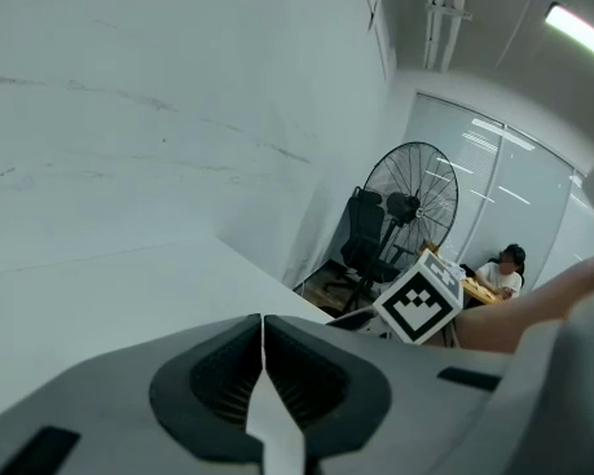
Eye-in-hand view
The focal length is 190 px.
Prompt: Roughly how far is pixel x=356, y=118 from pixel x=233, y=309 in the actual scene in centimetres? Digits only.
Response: 132.6

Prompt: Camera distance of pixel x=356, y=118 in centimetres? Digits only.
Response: 115.3

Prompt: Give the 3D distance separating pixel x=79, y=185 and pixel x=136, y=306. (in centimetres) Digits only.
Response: 22.6

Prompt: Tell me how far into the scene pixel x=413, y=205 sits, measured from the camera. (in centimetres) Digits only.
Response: 110.5

